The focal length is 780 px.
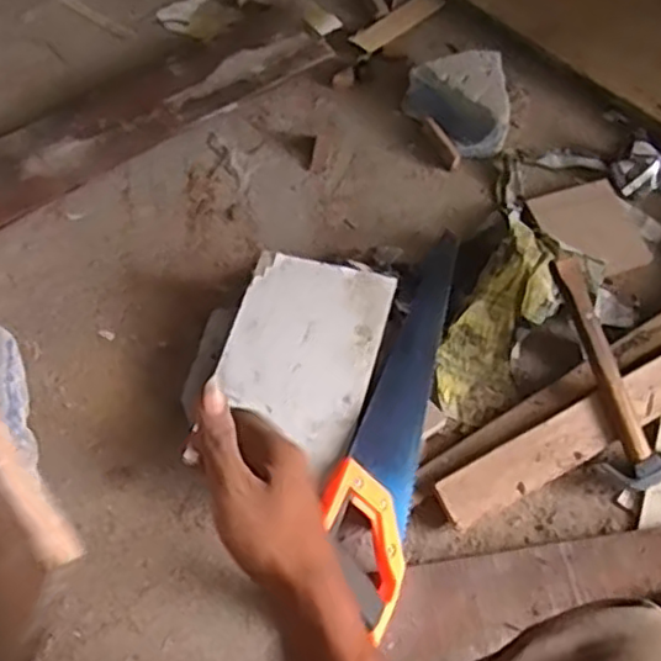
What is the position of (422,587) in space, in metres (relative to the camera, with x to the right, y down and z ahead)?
(0.087, 0.245, 0.743)

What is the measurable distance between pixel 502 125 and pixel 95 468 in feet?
2.06

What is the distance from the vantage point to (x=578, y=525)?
2.595 ft

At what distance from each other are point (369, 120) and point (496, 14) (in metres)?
0.27

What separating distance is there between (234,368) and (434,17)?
25.58 inches

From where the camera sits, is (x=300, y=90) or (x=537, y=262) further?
(x=300, y=90)

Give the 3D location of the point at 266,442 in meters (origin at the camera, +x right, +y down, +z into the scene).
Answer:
(-0.038, 0.066, 0.462)

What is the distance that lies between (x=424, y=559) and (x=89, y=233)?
1.787 ft

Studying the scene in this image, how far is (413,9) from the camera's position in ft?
3.72

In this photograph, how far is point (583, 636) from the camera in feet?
1.52

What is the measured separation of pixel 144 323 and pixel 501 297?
1.328ft

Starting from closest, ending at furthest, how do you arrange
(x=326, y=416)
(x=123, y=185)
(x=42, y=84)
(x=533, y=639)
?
(x=533, y=639) < (x=326, y=416) < (x=123, y=185) < (x=42, y=84)

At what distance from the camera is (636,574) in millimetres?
738

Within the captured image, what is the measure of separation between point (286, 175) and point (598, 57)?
48.6 cm

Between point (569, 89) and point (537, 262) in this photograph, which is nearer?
point (537, 262)

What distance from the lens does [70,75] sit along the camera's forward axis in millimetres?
1071

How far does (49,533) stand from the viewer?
1.335ft

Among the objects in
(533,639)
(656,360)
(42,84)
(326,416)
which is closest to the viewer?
(533,639)

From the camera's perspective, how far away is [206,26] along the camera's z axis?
1120 mm

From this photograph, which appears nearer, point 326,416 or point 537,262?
point 326,416

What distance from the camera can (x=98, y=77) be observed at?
1072mm

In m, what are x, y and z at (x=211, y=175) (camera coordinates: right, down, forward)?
(-0.151, -0.197, 0.989)

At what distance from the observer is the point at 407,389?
78.2 cm
